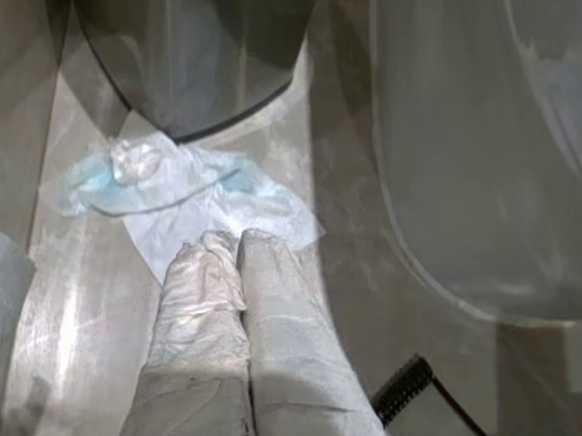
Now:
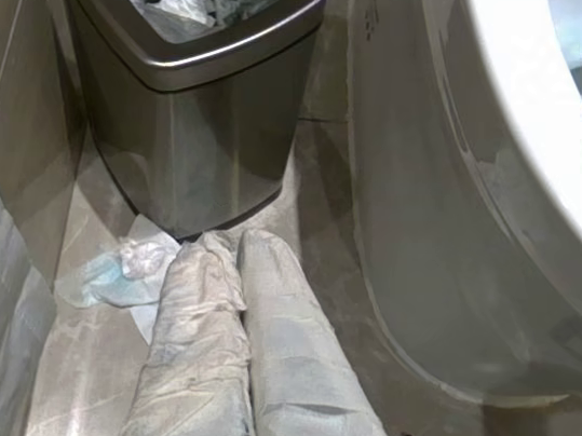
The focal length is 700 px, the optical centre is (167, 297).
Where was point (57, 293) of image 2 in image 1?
[42, 201]
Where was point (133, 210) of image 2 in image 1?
[125, 105]
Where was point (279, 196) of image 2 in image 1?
[289, 89]
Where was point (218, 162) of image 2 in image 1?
[222, 50]
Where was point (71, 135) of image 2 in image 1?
[52, 14]
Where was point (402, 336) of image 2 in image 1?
[420, 249]
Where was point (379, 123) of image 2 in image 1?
[410, 4]
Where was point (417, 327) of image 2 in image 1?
[439, 242]
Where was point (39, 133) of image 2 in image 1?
[12, 18]
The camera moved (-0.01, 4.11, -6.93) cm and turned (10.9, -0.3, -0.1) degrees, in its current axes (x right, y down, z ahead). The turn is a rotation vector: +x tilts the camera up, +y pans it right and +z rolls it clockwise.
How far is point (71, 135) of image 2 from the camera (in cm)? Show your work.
Match in image 1: (52, 14)
Lens distortion: small
Without the rotation = (52, 14) rotated by (-10.9, 0.3, 0.1) degrees = (62, 159)
Parallax in y = 159 − 135 = 24 px
Pixels from centre = 159 − 297 = -138 px
Depth = (focal length × move down − pixels from centre × move ahead) / parallax = (700 × 4.11 − (-138) × (-6.93)) / 24 = (2877 − 956.34) / 24 = 1920.66 / 24 = 80.0 cm
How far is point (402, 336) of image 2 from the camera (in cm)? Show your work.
Match in image 1: (420, 249)
Lens distortion: small
Without the rotation = (420, 249) rotated by (-10.9, 0.3, 0.1) degrees = (425, 383)
Parallax in y = 383 − 336 = 47 px
Pixels from centre = 383 − 297 = 86 px
Depth = (focal length × move down − pixels from centre × move ahead) / parallax = (700 × 4.11 − 86 × (-6.93)) / 47 = (2877 − (-595.98)) / 47 = 3472.98 / 47 = 73.9 cm
